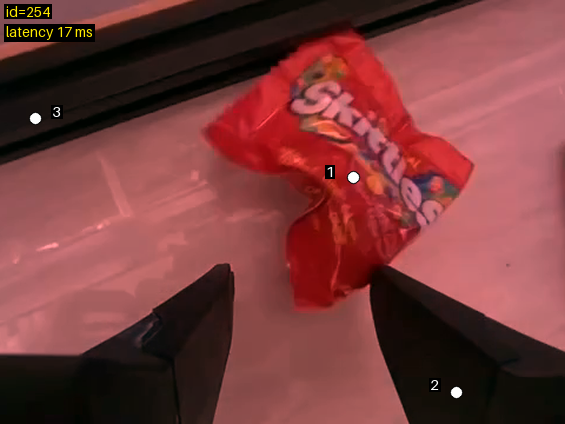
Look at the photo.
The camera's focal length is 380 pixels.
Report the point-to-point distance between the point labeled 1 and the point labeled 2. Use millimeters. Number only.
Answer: 56
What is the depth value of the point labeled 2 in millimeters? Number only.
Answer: 66
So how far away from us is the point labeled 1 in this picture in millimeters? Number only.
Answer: 103
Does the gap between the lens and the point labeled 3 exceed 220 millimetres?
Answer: no
